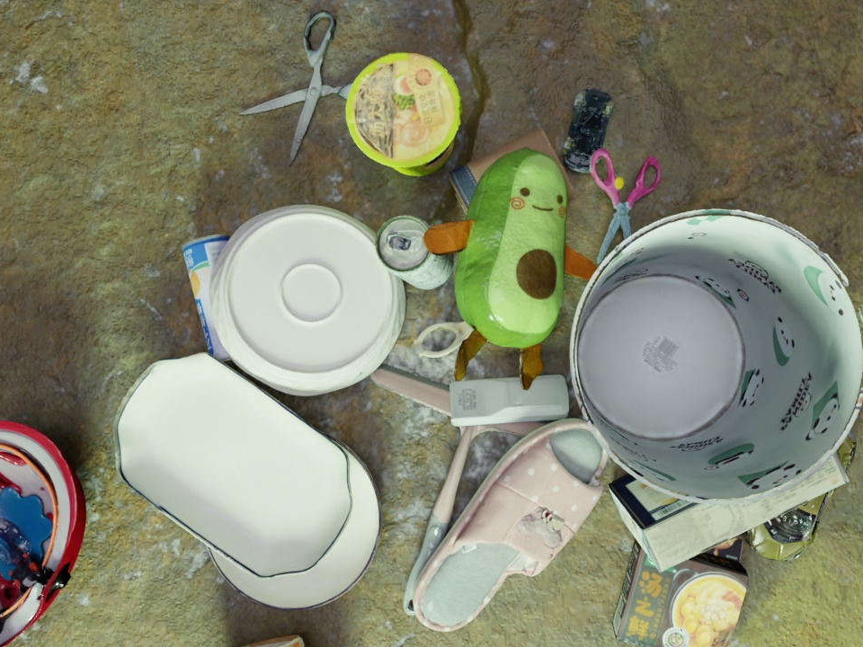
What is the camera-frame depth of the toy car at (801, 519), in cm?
85.3
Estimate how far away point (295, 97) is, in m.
0.907
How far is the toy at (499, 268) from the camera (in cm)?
80.7
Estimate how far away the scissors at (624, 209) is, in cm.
87.8
